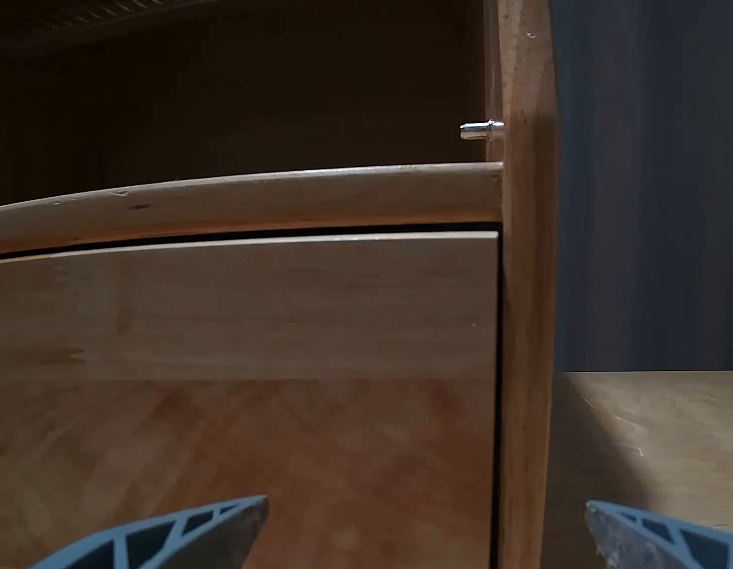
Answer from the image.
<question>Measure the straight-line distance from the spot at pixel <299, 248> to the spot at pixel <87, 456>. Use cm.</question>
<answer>Around 9.7 centimeters.</answer>
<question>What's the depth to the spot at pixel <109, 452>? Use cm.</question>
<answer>14.7 centimeters from the camera.</answer>
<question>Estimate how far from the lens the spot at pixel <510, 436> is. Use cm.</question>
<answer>Looks like 12.8 centimeters.</answer>
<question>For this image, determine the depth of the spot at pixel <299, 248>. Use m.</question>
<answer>Around 0.127 meters.</answer>
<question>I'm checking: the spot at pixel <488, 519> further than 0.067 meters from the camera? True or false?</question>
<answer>True.</answer>
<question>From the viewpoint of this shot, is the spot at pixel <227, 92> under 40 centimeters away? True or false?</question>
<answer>False.</answer>
